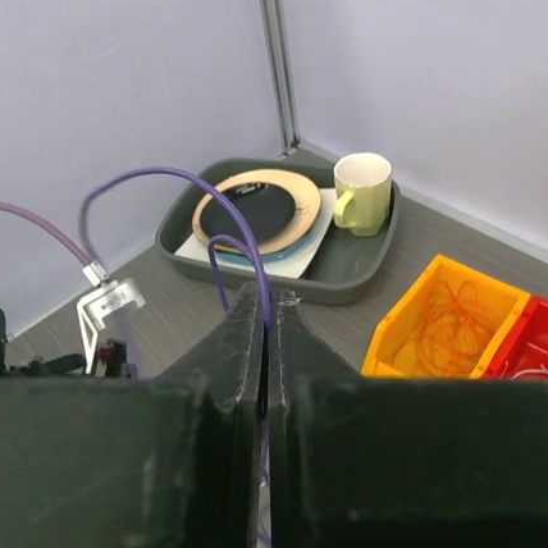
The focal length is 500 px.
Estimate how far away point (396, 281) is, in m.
0.720
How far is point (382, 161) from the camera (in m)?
0.737
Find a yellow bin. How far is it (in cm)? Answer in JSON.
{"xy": [502, 301], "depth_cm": 59.6}
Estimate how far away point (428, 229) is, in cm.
78.3
